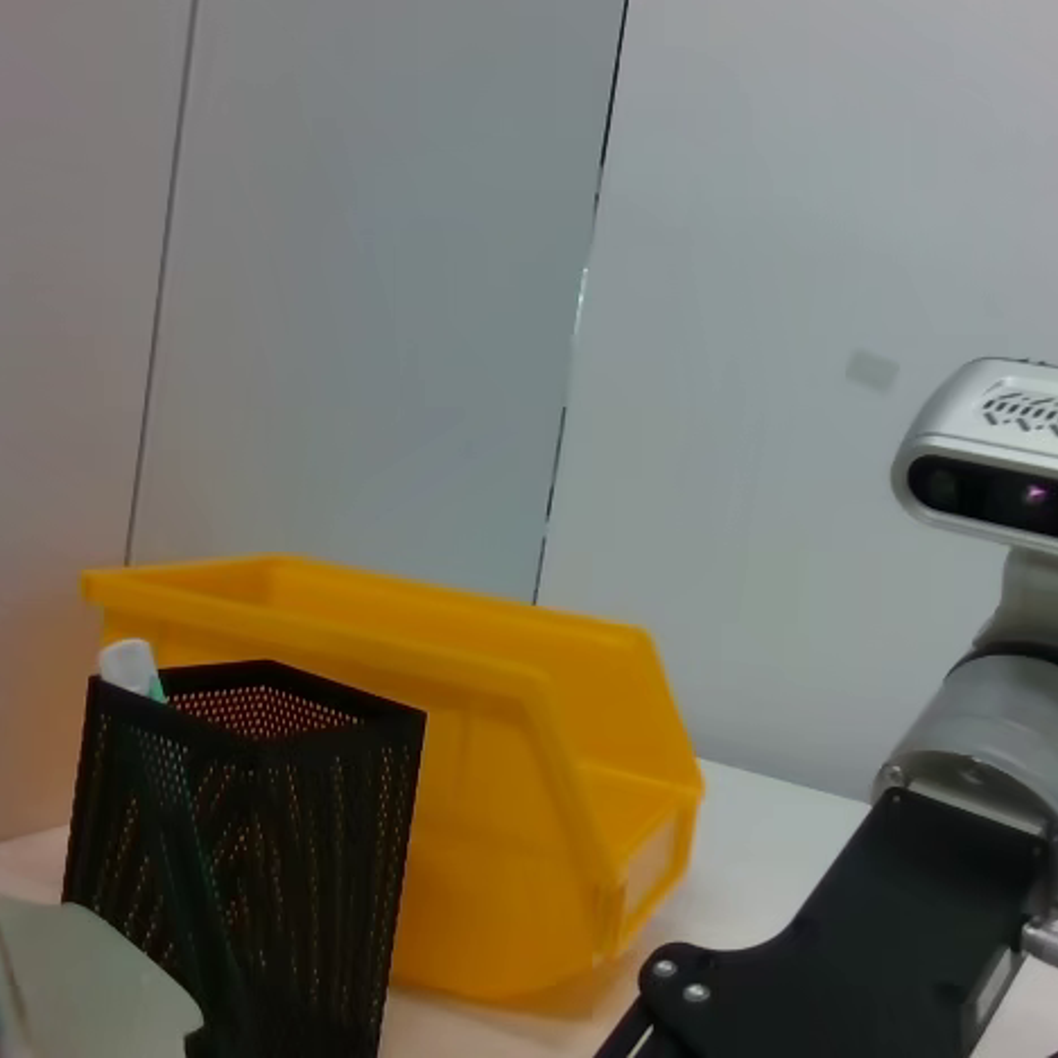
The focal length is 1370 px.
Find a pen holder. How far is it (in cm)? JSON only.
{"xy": [238, 857], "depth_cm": 36.7}
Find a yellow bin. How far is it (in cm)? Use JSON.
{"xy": [475, 740], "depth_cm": 46.2}
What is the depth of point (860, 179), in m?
0.886
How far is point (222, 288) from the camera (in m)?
0.624
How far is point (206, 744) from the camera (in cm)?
37.1
